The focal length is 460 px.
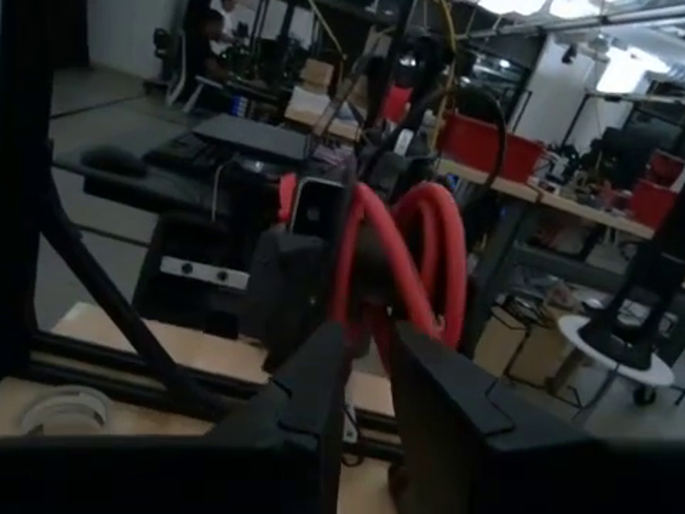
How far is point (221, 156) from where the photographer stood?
1.03 metres

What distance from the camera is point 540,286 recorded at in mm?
2612

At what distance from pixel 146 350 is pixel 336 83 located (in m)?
1.93

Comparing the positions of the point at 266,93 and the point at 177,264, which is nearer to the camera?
the point at 177,264

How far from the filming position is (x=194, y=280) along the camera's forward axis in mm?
254

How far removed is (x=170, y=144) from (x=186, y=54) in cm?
399.3

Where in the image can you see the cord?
(378, 331)

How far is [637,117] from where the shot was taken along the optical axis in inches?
186.93

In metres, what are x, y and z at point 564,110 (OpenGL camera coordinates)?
(2.457, 1.624, -5.247)

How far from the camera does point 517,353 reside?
2.42 meters

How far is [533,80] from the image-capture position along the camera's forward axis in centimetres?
533.9

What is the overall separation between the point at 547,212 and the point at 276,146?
1.84m

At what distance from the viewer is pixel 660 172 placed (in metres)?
3.40

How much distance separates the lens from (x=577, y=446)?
0.04 m

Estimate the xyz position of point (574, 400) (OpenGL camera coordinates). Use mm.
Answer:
(1257, -780, -2561)

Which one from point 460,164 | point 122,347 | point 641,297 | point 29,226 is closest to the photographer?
point 29,226

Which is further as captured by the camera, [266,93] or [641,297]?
[266,93]

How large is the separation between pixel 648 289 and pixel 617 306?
0.12 meters
